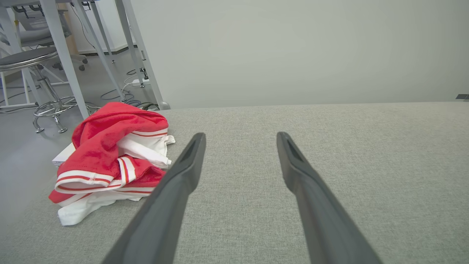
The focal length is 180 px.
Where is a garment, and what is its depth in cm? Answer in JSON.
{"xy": [111, 171], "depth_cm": 23.4}
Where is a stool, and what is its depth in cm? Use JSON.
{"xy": [57, 105], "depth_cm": 113.0}
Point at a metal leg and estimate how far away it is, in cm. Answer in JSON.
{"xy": [80, 11], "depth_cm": 104.1}
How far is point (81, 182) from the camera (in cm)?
20.5
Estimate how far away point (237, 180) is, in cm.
26.8
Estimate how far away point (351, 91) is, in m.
0.629
